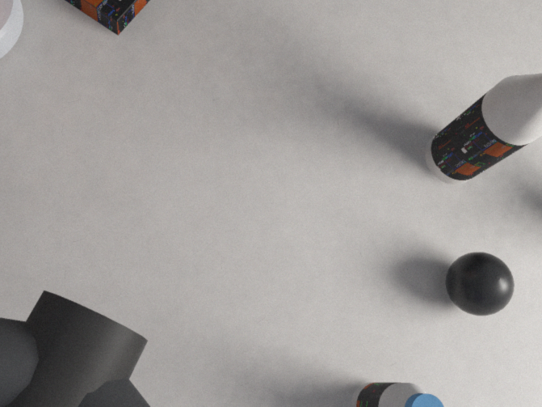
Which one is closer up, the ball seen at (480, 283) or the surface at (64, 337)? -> It looks like the surface at (64, 337) is nearer.
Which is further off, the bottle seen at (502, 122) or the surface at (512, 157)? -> Looks like the surface at (512, 157).
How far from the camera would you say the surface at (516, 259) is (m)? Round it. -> Its depth is about 0.64m.
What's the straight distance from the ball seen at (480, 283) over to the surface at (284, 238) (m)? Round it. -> I get 0.20m.
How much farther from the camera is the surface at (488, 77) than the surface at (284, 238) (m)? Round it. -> The gap is 0.13m.
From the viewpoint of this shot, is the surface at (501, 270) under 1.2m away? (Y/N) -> Y
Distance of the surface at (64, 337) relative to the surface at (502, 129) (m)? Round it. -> That's roughly 0.44m.
